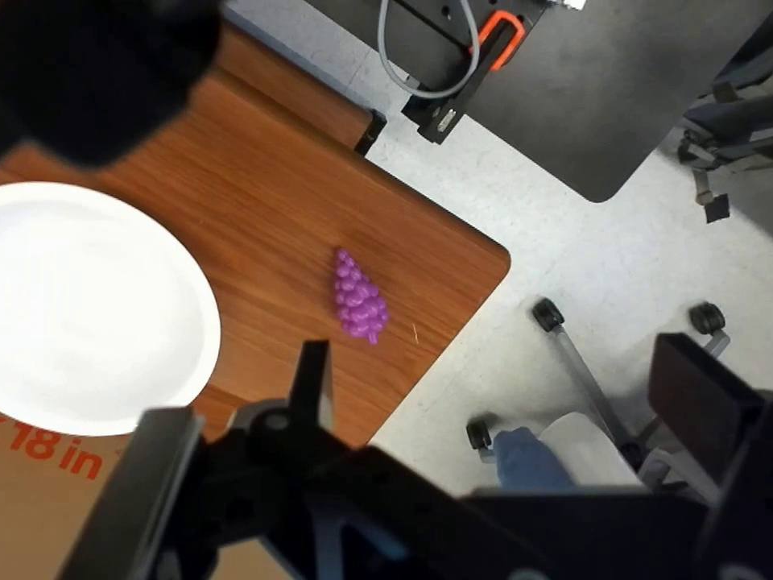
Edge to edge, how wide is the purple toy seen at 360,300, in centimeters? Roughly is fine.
It's about 4 cm across.

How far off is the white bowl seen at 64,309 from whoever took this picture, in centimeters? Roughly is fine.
Roughly 49 cm.

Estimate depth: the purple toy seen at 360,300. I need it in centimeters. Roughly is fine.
It's about 48 cm away.

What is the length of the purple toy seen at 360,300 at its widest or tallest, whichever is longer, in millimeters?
67 mm.

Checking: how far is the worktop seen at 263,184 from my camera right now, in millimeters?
Approximately 459 mm.

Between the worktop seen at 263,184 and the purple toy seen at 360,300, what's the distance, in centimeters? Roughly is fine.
My estimate is 12 cm.

